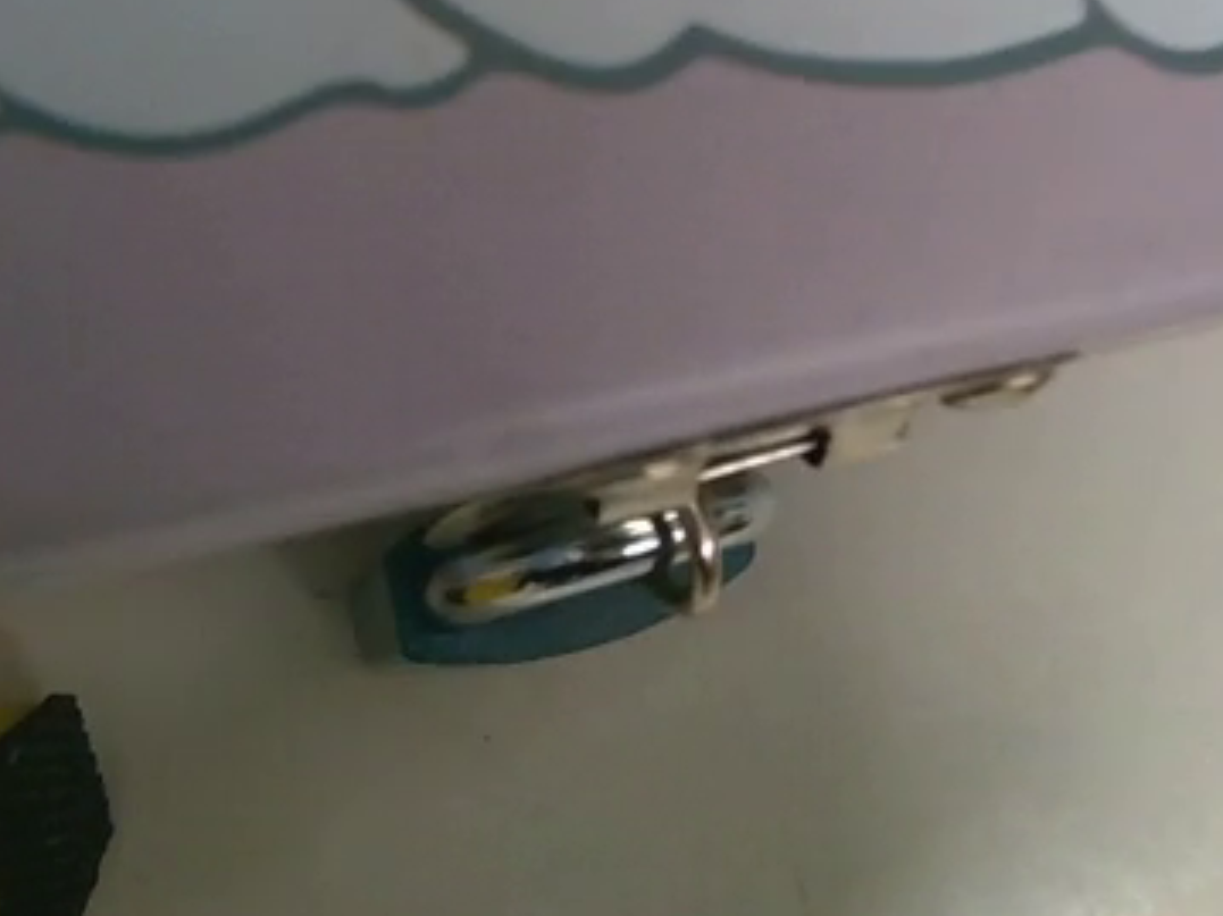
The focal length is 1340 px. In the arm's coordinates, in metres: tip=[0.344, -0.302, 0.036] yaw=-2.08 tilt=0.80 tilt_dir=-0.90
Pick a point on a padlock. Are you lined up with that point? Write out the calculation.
Padlock: at (567, 597)
Where the gripper would land, going straight down: (617, 752)
Gap right in the image ≈ -0.007 m
Gap up in the image ≈ 0.012 m
Image right, in the arm's axes = (cos(yaw), sin(yaw)) = (cos(-2.08), sin(-2.08)) = (-0.487, -0.873)
Image up, in the arm's axes = (-sin(yaw), cos(yaw)) = (0.873, -0.487)
Move = gap right * image right + gap up * image up = -0.007 * (-0.487, -0.873) + 0.012 * (0.873, -0.487) = (0.014, 0.000) m
Goal = tip + move = (0.344, -0.302) + (0.014, 0.000) = (0.358, -0.302) m
Distance to move = sqrt(0.014^2 + 0.000^2) = 0.014 m
Lined up (within 0.02 m)? 0.014 < 0.02, so yes
